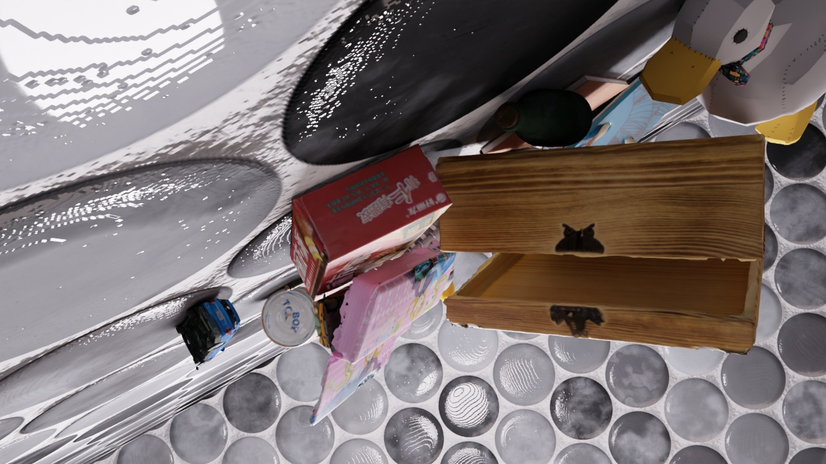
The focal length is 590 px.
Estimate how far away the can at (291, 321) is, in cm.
84.4
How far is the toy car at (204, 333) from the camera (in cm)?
65.5
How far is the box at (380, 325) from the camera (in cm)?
62.7
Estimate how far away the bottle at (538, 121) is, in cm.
53.0
